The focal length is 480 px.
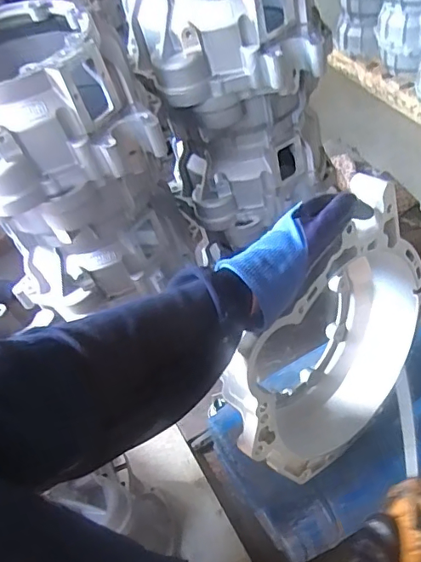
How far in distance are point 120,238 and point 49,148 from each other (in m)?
0.19

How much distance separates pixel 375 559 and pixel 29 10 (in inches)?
37.08

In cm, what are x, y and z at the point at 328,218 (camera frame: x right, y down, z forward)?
(12.0, -5.3, 50.0)

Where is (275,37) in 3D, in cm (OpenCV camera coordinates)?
(11.9, -35.3, 90.8)

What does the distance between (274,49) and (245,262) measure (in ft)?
1.67

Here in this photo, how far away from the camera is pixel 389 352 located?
711 millimetres

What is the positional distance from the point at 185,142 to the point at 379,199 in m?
0.62

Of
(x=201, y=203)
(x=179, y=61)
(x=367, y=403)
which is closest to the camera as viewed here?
(x=367, y=403)

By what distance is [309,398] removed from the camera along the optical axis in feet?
2.46

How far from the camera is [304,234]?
0.48 m

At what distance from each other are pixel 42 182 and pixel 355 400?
553 mm

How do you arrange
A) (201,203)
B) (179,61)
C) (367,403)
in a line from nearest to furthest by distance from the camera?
(367,403), (179,61), (201,203)

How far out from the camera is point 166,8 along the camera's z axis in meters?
0.90

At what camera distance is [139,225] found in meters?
0.97

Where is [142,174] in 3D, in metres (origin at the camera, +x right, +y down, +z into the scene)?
(-0.092, -0.142, 0.870)

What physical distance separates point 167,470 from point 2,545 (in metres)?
0.84

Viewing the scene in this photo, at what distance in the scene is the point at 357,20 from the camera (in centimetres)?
267.2

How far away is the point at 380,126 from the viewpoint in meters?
2.65

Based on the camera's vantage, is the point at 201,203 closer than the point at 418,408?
No

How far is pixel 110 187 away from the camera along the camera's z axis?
33.97 inches

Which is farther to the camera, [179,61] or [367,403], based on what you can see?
[179,61]

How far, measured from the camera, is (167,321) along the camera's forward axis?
404mm

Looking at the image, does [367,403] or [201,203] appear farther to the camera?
[201,203]
